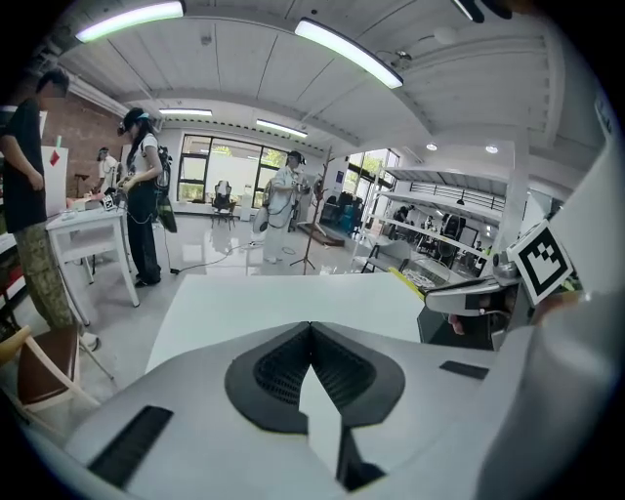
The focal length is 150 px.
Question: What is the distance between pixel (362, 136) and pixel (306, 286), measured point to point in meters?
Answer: It's about 4.11 meters.

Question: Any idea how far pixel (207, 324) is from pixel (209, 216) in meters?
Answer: About 5.00 meters, straight-line.

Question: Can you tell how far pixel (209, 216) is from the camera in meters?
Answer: Estimated at 4.01 meters.

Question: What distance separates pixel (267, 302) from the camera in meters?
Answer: Maybe 0.32 meters.

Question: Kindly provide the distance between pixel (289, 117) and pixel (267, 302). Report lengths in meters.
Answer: Close to 3.63 meters.

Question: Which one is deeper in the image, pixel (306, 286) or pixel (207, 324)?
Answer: Probably pixel (306, 286).

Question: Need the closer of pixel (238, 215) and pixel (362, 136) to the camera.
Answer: Pixel (362, 136) is closer.

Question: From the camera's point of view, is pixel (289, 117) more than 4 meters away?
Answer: No

